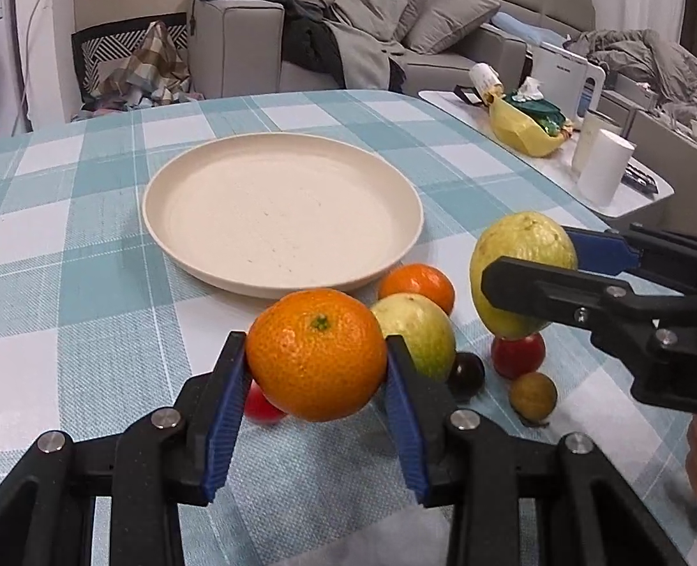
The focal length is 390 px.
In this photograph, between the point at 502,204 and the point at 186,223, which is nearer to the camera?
the point at 186,223

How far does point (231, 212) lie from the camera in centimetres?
27.4

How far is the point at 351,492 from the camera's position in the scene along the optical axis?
0.15m

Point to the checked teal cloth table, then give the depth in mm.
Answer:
(27, 289), 192 mm

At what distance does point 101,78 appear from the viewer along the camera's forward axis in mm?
1251

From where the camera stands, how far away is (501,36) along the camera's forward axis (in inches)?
52.52

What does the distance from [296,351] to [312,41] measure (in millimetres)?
1165

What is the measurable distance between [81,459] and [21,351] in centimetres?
15.7

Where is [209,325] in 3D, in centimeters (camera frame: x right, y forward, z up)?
(-7.6, 20.6, -2.4)

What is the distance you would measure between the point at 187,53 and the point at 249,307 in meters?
1.63

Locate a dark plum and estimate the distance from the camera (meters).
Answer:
(467,372), 0.182 meters

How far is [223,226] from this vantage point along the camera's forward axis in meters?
0.26

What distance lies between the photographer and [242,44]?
910mm

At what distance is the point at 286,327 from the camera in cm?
10.5

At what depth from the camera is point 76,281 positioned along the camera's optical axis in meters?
0.21

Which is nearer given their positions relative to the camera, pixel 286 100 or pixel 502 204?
pixel 502 204

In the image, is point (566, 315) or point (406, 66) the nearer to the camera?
point (566, 315)

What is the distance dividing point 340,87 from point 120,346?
114.5 cm

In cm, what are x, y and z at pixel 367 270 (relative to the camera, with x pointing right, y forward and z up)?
(1.2, 25.2, 0.8)
